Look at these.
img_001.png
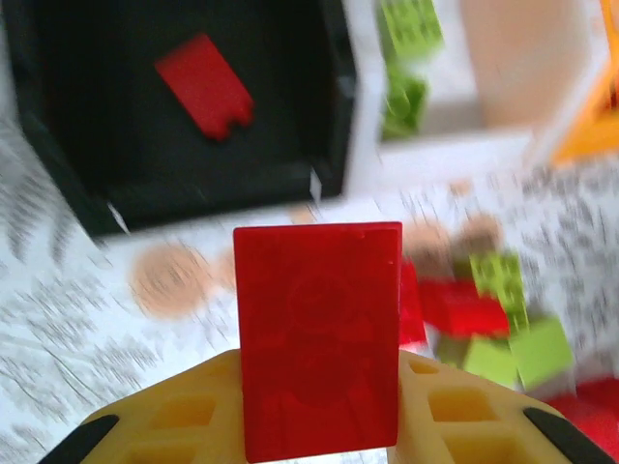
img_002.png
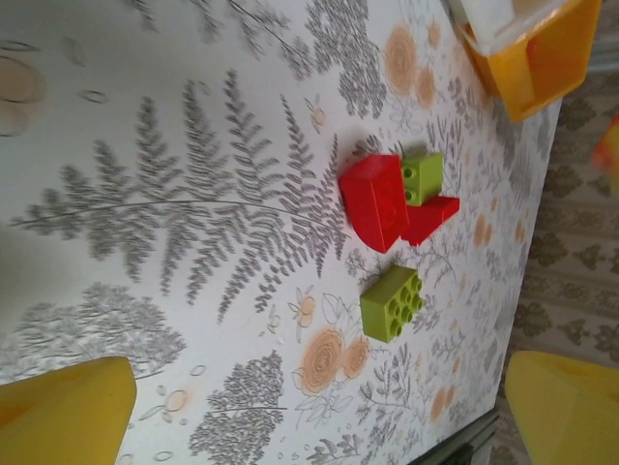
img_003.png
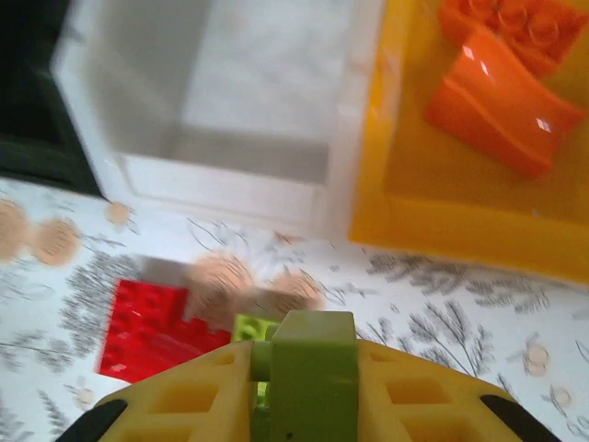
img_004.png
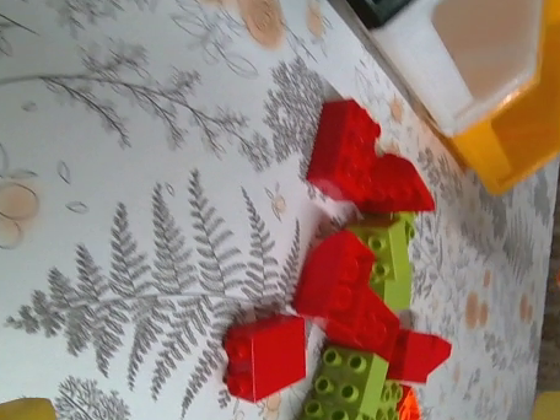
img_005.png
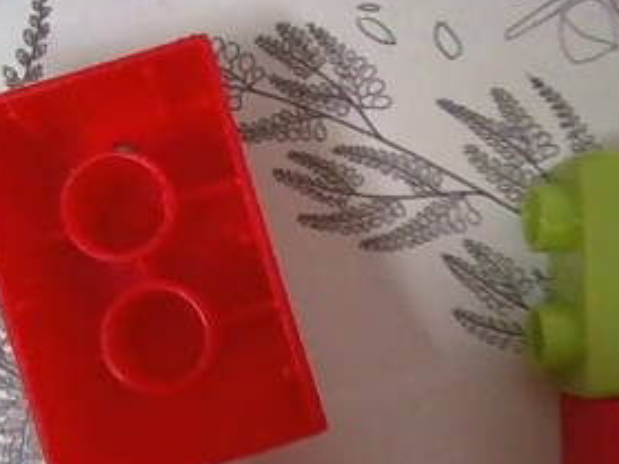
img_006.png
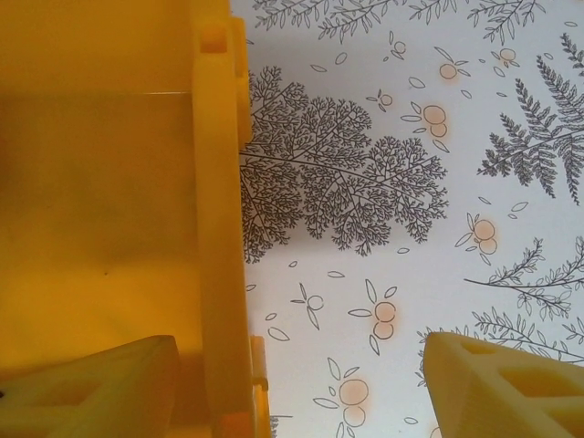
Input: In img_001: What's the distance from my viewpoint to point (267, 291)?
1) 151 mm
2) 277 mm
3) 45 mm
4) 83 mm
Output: 4) 83 mm
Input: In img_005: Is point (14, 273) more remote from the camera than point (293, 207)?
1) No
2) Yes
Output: 1) No
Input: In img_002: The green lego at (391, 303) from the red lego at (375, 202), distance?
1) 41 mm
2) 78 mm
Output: 2) 78 mm
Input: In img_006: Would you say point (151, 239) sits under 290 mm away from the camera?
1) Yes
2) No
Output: 1) Yes
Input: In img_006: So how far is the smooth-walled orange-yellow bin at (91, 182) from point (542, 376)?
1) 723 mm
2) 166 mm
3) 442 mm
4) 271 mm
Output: 2) 166 mm
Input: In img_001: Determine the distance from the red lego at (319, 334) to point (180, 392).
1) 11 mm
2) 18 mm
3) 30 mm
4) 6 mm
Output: 3) 30 mm
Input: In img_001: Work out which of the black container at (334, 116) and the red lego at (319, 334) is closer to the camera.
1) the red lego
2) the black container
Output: 1) the red lego
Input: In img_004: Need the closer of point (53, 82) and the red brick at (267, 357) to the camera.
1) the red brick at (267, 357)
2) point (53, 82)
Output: 2) point (53, 82)
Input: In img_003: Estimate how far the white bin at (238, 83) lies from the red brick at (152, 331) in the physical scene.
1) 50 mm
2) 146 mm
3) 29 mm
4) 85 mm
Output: 2) 146 mm
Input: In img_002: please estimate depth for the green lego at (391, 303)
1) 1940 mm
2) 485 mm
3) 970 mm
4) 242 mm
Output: 4) 242 mm
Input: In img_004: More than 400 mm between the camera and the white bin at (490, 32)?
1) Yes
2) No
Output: 2) No
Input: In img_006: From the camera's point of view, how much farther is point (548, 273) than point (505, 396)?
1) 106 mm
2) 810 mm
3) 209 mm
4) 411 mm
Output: 1) 106 mm
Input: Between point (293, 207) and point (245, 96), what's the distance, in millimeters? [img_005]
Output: 17 mm
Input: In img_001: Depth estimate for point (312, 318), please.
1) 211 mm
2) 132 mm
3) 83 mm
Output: 3) 83 mm
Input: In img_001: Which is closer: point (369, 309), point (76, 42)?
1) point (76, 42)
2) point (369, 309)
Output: 2) point (369, 309)
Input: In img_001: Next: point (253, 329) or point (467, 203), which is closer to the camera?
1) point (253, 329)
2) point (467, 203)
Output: 1) point (253, 329)
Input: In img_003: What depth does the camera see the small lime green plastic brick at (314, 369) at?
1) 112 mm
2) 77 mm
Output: 2) 77 mm
